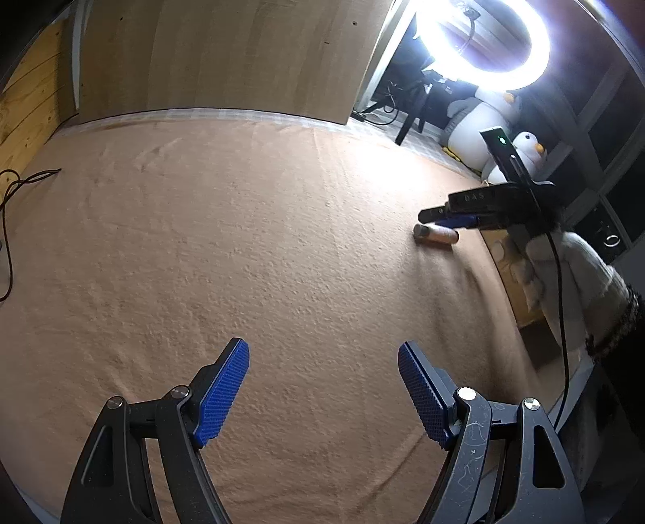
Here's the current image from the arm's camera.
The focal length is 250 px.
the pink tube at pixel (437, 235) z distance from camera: 29 cm.
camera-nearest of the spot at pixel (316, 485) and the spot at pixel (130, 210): The spot at pixel (316, 485).
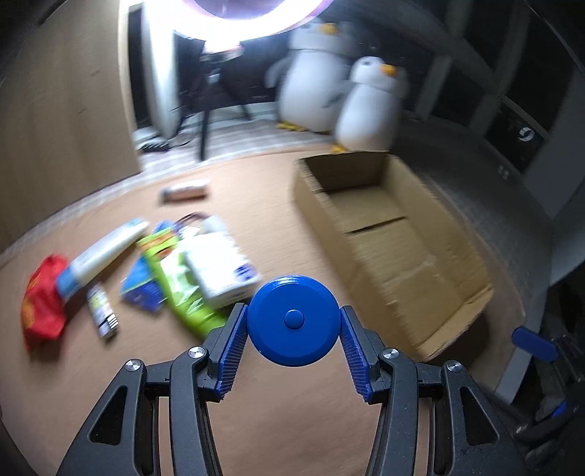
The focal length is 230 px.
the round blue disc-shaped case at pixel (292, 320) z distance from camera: 11 cm.
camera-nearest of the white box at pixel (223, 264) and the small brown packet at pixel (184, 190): The white box.
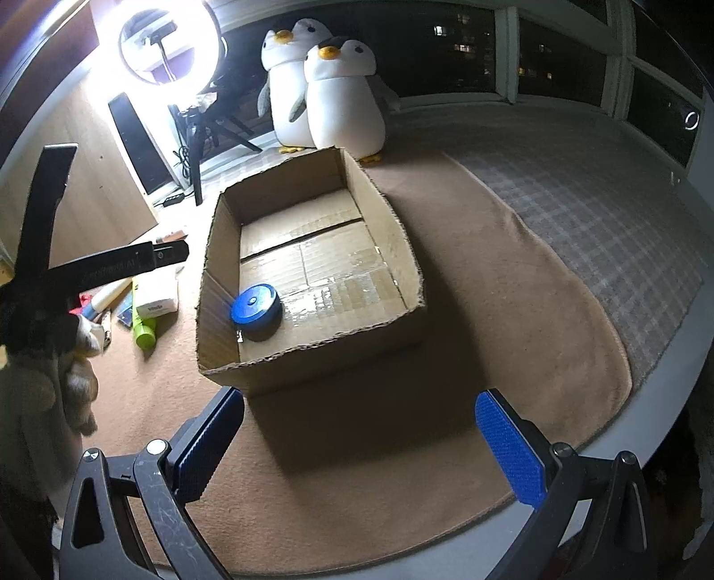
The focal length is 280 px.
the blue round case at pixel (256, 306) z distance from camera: 24 cm.
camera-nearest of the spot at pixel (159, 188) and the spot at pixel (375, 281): The spot at pixel (375, 281).
